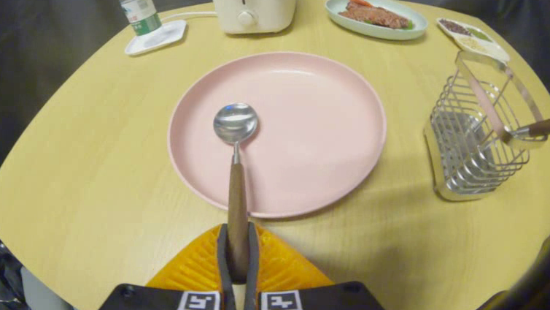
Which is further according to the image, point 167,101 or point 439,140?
point 167,101

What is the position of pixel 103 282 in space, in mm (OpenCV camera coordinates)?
(-149, 143, 147)

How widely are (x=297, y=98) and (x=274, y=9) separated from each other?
0.194 metres

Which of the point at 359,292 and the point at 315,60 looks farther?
the point at 315,60

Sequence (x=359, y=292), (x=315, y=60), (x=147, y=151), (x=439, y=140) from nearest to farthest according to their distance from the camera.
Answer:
(x=359, y=292) < (x=439, y=140) < (x=147, y=151) < (x=315, y=60)

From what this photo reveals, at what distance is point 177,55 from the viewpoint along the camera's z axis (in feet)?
1.166

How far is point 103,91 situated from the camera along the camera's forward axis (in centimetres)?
32.0

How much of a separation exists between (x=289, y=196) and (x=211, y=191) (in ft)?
0.209

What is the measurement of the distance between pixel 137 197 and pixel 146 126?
0.108 meters

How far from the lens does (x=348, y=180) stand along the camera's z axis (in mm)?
193

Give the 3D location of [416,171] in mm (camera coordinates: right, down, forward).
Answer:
(134, 21, 198)

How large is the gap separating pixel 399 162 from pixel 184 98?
230 mm

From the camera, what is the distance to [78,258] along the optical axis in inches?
6.21

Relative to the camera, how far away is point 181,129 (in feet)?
0.735

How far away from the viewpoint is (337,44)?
1.077 ft

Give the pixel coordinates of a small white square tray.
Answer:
(157, 39)

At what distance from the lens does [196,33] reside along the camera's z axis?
0.404 metres

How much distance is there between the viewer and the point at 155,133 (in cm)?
25.1
